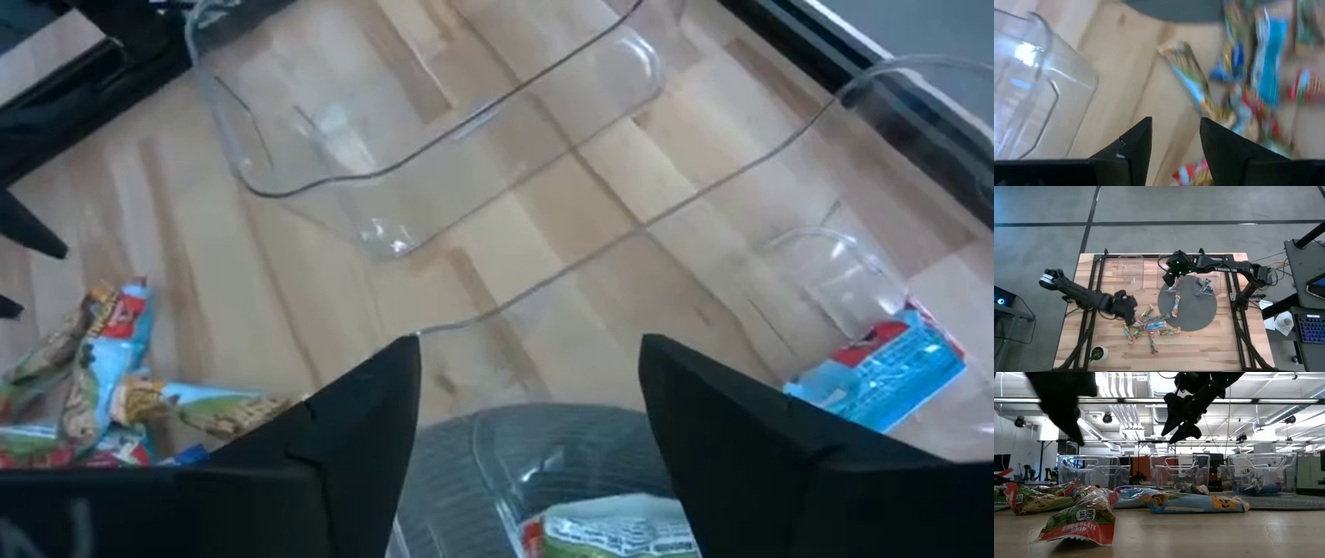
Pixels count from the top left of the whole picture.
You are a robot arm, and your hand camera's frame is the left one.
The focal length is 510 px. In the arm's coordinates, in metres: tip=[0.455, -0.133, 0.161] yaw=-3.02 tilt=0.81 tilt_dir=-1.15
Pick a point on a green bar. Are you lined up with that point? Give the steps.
Green bar: pixel (613, 525)
Spot straight below the gripper: (610, 436)
Error right in the picture ≈ 0.000 m
Error up in the picture ≈ -0.039 m
Picture right, in the arm's axes = (cos(yaw), sin(yaw)) = (cos(-3.02), sin(-3.02)) = (-0.993, -0.121)
Picture up, in the arm's axes = (-sin(yaw), cos(yaw)) = (0.121, -0.993)
Move = error right × picture right + error up × picture up = 0.000 × (-0.993, -0.121) + (-0.039) × (0.121, -0.993) = (-0.005, 0.039) m
Goal = tip + move = (0.455, -0.133) + (-0.005, 0.039) = (0.450, -0.094) m
Length of the move = √((-0.005)² + 0.039²) = 0.039 m
Lined up (within 0.02 m)? 0.039 ≥ 0.02, so no
